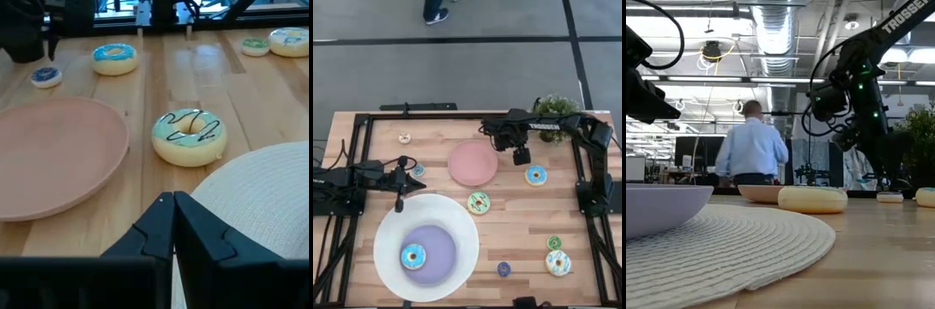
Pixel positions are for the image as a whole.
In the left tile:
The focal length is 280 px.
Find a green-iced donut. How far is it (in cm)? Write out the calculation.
Pixel: (190, 136)
Edges: (151, 137), (227, 137)
Span in pixels = 227 - 151 = 76 px
Actual span: about 8.2 cm
Distance = focal length * actual span / span in pixels = 280 * 8.2 / 76 = 30.2 cm
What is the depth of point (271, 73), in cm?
46.0
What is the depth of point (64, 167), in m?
0.304
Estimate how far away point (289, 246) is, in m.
0.221
